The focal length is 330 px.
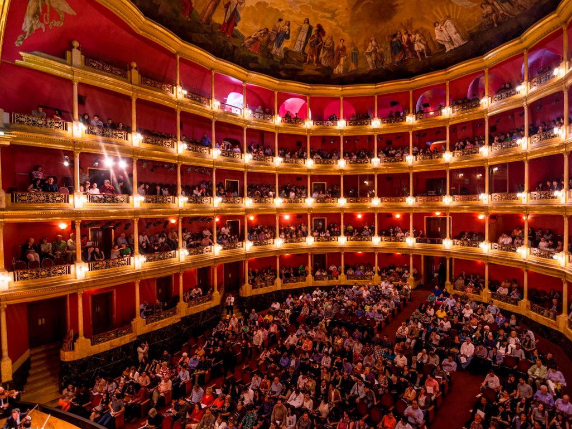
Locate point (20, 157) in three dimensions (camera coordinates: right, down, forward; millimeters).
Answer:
(-10043, -2170, 13222)

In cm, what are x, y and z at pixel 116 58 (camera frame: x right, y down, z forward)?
(-786, -728, 1598)

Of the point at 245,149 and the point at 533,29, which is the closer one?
the point at 533,29

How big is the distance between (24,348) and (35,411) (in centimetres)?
351

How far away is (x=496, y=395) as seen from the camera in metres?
9.59

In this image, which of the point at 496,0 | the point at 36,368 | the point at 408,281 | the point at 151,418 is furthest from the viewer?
the point at 408,281

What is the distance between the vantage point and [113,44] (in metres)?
15.6

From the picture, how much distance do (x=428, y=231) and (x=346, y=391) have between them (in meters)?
15.8

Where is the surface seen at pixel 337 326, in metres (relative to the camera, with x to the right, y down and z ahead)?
(2.58, 5.50, 16.18)

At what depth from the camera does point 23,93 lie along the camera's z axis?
1310 cm

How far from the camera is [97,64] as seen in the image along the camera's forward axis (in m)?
14.4

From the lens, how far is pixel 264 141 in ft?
78.5

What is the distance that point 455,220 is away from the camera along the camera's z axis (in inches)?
862

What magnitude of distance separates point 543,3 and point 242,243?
19.4 m

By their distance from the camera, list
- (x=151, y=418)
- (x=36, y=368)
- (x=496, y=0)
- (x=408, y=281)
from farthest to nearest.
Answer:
1. (x=408, y=281)
2. (x=496, y=0)
3. (x=36, y=368)
4. (x=151, y=418)

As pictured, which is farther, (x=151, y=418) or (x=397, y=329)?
(x=397, y=329)

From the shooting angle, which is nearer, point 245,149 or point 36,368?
point 36,368

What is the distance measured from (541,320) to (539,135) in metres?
8.91

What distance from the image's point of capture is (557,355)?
509 inches

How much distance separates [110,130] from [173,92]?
13.8 ft

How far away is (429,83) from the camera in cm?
2156

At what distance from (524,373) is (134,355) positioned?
1517cm

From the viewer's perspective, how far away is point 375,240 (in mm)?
23207
